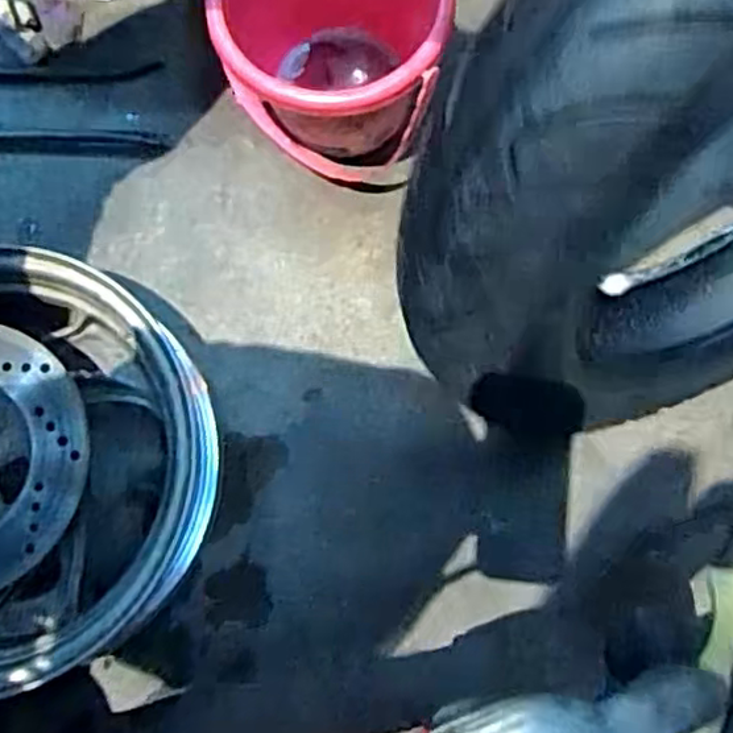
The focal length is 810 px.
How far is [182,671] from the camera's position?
1.821 feet

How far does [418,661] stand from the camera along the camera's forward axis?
1.803 feet

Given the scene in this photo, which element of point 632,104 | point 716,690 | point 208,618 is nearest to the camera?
point 632,104

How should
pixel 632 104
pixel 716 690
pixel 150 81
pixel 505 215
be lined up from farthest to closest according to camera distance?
pixel 150 81
pixel 716 690
pixel 505 215
pixel 632 104

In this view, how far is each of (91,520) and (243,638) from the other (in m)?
0.128

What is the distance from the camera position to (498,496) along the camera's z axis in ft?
1.863

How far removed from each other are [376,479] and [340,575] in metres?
0.069

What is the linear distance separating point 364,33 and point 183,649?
0.462 meters

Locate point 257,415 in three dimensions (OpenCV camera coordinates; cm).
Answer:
(-7.7, 3.4, 58.5)

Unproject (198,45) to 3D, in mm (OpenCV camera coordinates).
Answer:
(-130, -251, 628)

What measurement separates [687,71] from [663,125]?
0.055 feet

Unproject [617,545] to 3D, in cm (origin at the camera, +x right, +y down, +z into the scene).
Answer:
(17.3, 12.2, 55.8)

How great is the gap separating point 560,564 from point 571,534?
22 millimetres

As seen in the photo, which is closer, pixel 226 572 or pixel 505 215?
pixel 505 215

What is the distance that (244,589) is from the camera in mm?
564

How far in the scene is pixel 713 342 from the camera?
1.589 feet

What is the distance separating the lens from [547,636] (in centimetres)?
54.1

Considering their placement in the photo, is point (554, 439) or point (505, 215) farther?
point (554, 439)

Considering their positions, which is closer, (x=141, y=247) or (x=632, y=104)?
(x=632, y=104)

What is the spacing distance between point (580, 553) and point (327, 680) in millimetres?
190

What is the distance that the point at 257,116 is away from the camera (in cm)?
60.2

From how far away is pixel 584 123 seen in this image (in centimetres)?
25.0

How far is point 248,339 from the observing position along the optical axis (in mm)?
589
